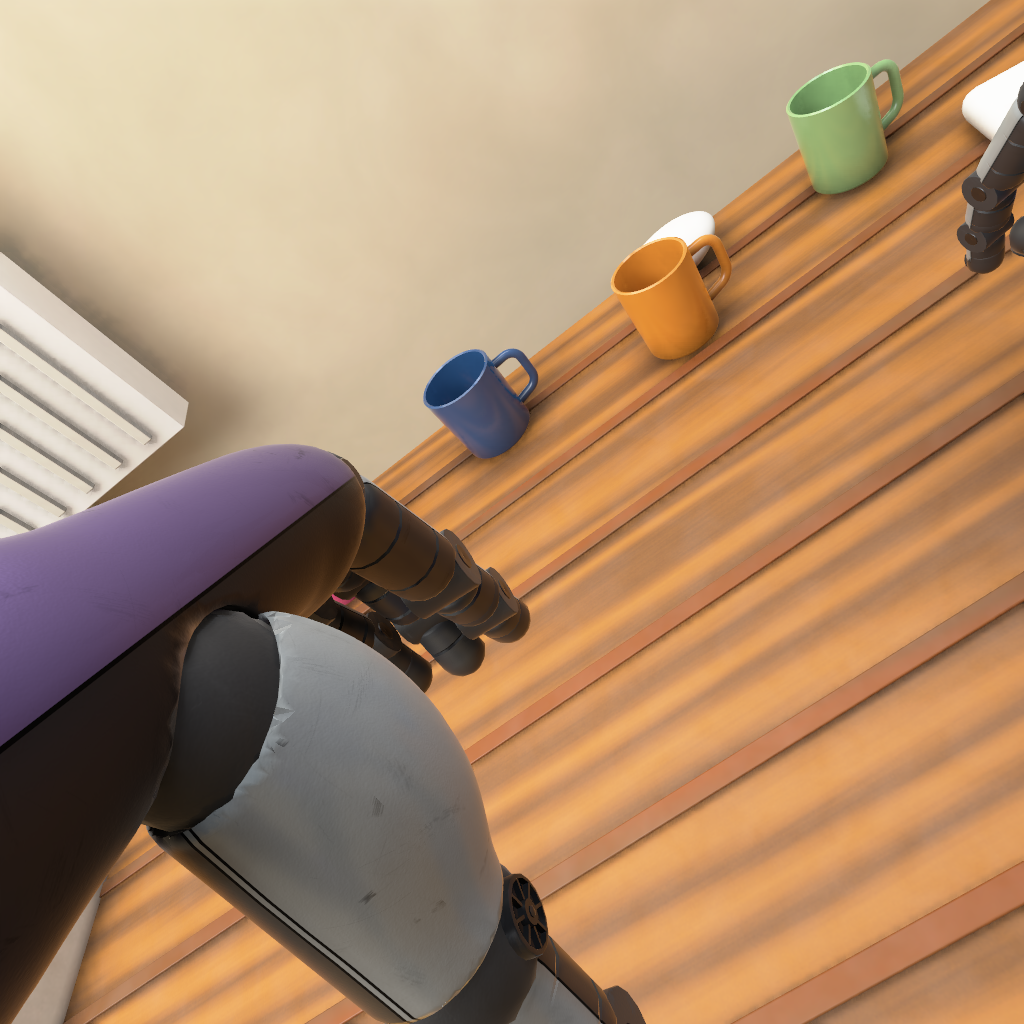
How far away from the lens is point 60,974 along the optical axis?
71.2 centimetres

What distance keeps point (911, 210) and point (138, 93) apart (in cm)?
92.8

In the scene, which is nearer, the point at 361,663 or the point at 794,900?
the point at 361,663

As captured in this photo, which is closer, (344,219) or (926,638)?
(926,638)

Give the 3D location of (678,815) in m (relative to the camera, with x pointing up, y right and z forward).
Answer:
(-0.209, 0.115, 0.478)

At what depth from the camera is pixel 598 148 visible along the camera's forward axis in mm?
1078

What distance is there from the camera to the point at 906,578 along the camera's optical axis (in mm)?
489

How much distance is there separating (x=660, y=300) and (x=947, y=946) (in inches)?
22.33

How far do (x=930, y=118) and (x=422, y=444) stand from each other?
71.1 centimetres

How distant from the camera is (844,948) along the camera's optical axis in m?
0.39

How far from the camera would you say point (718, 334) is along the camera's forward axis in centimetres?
75.5

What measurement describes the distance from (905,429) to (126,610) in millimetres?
594

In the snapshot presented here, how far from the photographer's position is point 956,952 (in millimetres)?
361

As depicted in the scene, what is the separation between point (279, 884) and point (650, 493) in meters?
0.58

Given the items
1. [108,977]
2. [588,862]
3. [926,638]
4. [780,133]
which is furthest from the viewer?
[780,133]

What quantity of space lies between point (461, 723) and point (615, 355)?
46.6cm

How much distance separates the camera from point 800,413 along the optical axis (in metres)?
0.63

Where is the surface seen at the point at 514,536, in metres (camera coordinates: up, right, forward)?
(-0.026, 0.003, 0.748)

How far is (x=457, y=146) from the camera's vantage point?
1.02 metres

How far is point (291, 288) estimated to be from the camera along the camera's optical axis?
1.07 metres

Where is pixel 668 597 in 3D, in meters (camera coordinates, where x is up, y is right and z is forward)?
(-0.073, 0.133, 0.591)

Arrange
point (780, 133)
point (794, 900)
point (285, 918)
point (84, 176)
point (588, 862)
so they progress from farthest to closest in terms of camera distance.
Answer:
point (780, 133) > point (84, 176) > point (588, 862) > point (794, 900) > point (285, 918)
